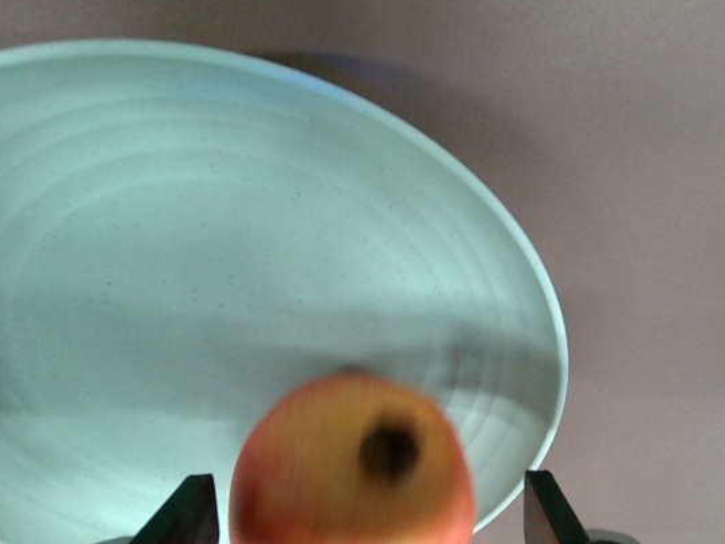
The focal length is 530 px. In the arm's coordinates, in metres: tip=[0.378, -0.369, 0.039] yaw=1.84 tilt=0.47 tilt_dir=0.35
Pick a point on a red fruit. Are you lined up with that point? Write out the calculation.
Red fruit: pixel (355, 495)
Spot straight below the gripper: (371, 498)
Offset right in the image: about -0.004 m
Offset up in the image: about 0.016 m
Image right, in the arm's axes = (cos(yaw), sin(yaw)) = (cos(1.84), sin(1.84)) = (-0.266, 0.964)
Image up, in the arm's axes = (-sin(yaw), cos(yaw)) = (-0.964, -0.266)
Move = offset right * image right + offset up * image up = -0.004 * (-0.266, 0.964) + 0.016 * (-0.964, -0.266) = (-0.014, -0.008) m
Target = tip + move = (0.378, -0.369) + (-0.014, -0.008) = (0.364, -0.377) m
Distance to move = sqrt((-0.014)^2 + (-0.008)^2) = 0.016 m
Lined up (within 0.02 m)? 0.016 < 0.02, so yes
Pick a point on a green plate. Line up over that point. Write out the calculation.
Green plate: pixel (148, 278)
Spot straight below the gripper: (371, 498)
Offset right in the image: about -0.065 m
Offset up in the image: about 0.061 m
Image right, in the arm's axes = (cos(yaw), sin(yaw)) = (cos(1.84), sin(1.84)) = (-0.266, 0.964)
Image up, in the arm's axes = (-sin(yaw), cos(yaw)) = (-0.964, -0.266)
Move = offset right * image right + offset up * image up = -0.065 * (-0.266, 0.964) + 0.061 * (-0.964, -0.266) = (-0.042, -0.079) m
Target = tip + move = (0.378, -0.369) + (-0.042, -0.079) = (0.336, -0.448) m
Distance to move = sqrt((-0.042)^2 + (-0.079)^2) = 0.089 m
Lined up before moving (within 0.02 m)? 0.089 >= 0.02, so no
